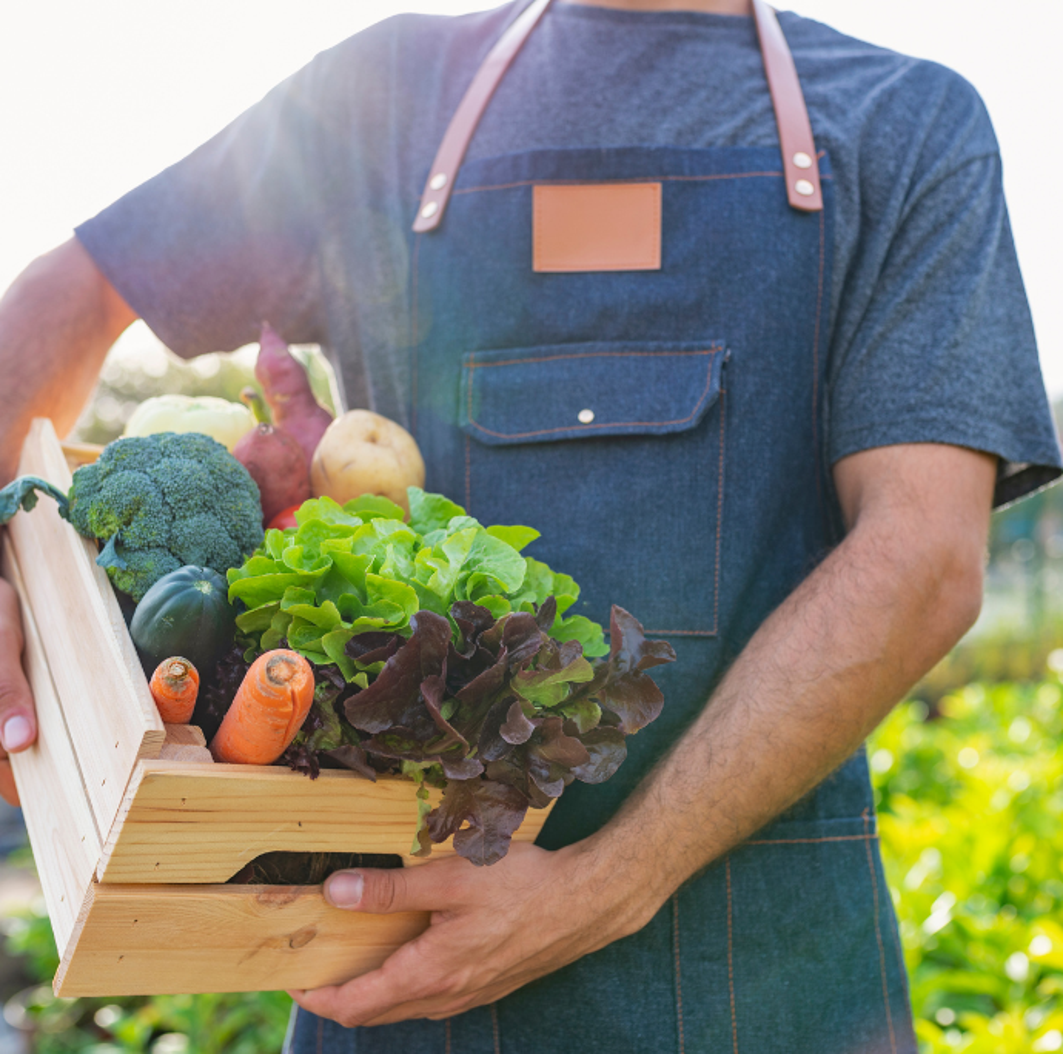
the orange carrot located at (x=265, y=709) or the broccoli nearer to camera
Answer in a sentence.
From the camera's viewpoint, the closer of the orange carrot located at (x=265, y=709) and the broccoli is the orange carrot.
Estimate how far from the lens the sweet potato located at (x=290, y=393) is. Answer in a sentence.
Seen from the camera, the sweet potato located at (x=290, y=393) lies at a depth of 0.974 m.
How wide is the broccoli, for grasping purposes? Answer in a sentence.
The real-world width of the broccoli is close to 0.112 m.
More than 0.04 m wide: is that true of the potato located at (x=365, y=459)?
Yes.
